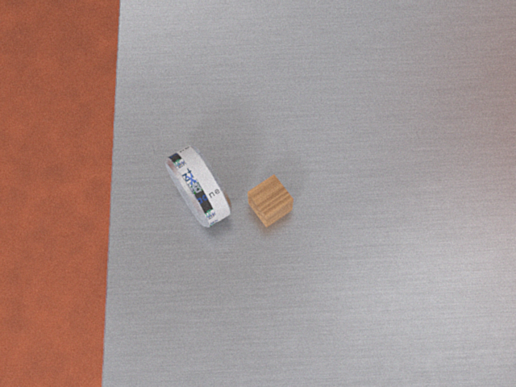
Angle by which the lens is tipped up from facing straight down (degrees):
21 deg
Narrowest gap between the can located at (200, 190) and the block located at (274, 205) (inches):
0.9 in
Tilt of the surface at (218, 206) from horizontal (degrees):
64 deg
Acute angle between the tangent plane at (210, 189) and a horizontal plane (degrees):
34 deg
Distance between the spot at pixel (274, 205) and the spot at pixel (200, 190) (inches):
3.4 in
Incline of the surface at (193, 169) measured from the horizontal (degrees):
2 deg
